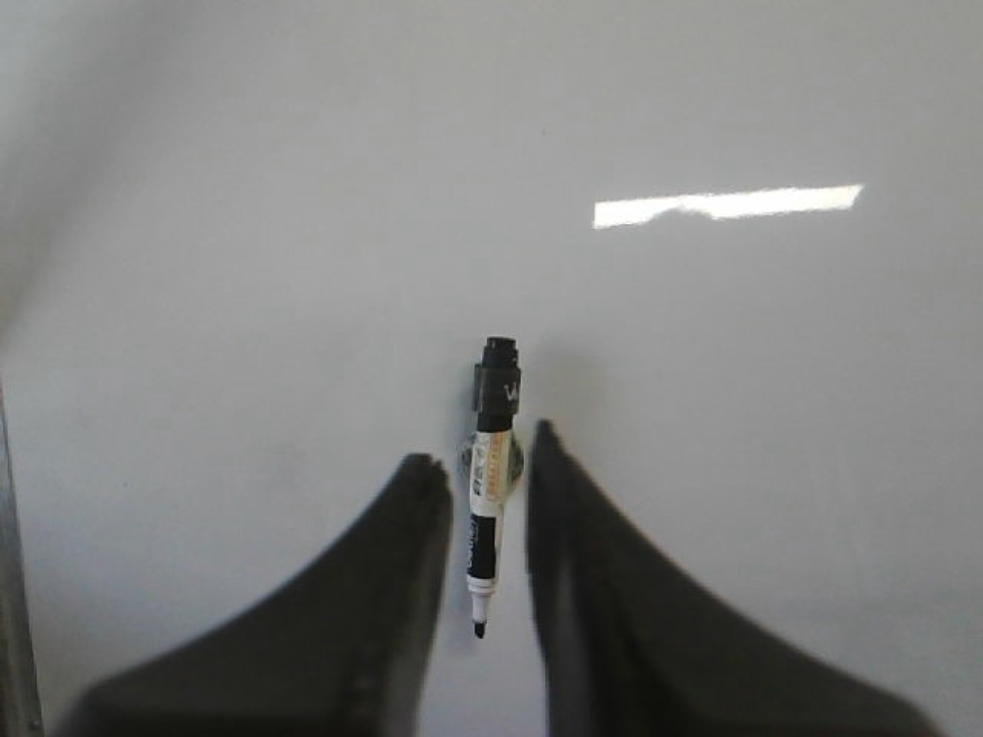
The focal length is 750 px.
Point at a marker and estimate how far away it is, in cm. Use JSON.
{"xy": [496, 375], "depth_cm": 33.3}
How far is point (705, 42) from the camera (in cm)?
34.7
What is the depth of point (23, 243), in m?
0.381
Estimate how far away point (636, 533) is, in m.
0.095
